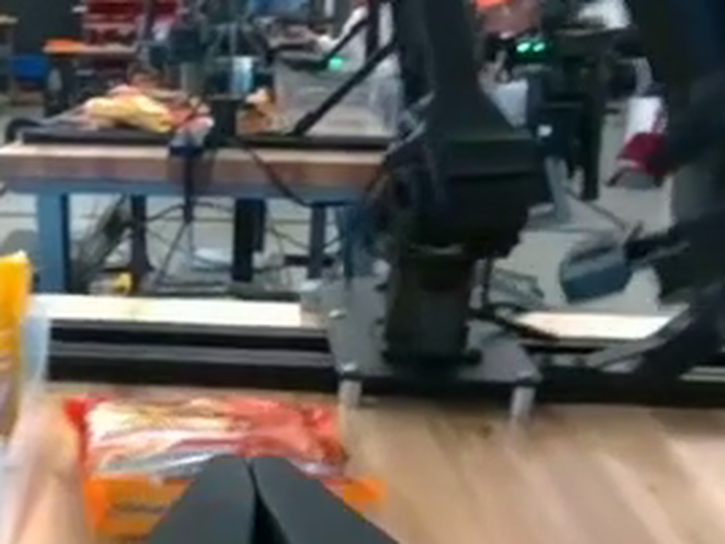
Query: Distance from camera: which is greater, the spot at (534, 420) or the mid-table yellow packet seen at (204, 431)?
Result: The spot at (534, 420).
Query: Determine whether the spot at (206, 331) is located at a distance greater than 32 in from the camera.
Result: No.
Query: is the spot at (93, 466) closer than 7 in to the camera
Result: No.
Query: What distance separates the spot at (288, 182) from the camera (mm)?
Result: 1581 mm.
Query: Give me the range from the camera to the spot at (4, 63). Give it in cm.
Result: 539.0 cm.
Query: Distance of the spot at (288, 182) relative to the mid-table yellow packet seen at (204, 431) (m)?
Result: 1.188 m.
